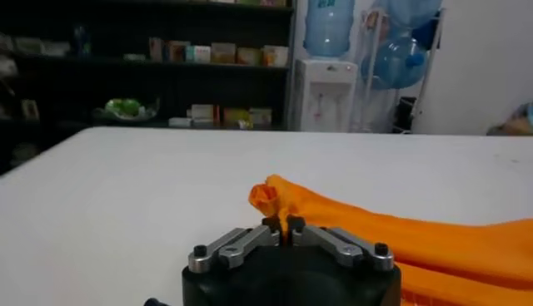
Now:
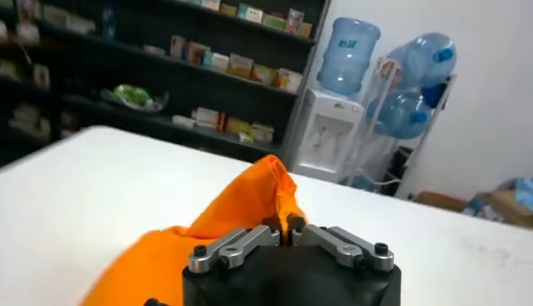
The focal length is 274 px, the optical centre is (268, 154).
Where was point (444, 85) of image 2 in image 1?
[435, 21]
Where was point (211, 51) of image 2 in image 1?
[192, 45]
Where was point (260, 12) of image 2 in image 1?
out of view
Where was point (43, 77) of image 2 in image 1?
[32, 111]
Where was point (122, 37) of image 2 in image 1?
[99, 51]
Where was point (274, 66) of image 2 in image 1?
[257, 45]
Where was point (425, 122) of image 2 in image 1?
[423, 65]
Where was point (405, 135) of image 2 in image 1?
[405, 82]
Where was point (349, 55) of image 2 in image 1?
[330, 13]
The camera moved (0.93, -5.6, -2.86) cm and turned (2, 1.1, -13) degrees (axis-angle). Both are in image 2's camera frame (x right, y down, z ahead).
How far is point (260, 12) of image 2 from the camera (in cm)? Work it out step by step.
Match in image 1: out of view, so can't triangulate
Estimated depth ≈ 155.7 cm
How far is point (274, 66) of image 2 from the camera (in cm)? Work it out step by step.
Match in image 1: (257, 45)
Lens distortion: small
Corrected for the turn = (257, 45) rotated by (-2, -1.1, 13) degrees = (275, 56)
Parallax in y = 56 - 66 = -10 px
Pixels from centre = 56 - 154 = -98 px
Depth = (focal length × move down - pixels from centre × move ahead) / parallax = (274 × (-5.6) - (-98) × (-2.86)) / (-10) = (-1534.4 - 280.28) / (-10) = -1814.68 / (-10) = 181.5 cm
